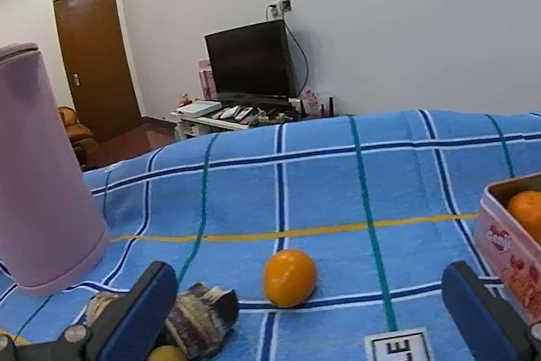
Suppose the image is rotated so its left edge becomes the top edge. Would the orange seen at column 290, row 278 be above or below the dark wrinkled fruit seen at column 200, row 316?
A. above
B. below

B

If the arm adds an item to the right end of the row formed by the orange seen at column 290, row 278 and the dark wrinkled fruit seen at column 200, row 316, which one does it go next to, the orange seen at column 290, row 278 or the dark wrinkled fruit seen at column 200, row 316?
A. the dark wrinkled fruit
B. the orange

B

